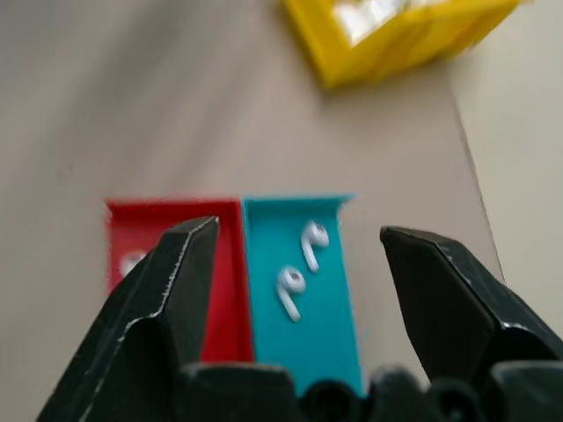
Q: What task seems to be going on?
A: Sorting small items into trays
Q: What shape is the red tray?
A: The red tray looks rectangular.
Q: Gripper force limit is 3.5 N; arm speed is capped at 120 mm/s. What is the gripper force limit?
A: 3.5 N
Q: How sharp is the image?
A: Rather blurry, soft focus
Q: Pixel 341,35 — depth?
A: The depth of pixel 341,35 is 24 centimetres.
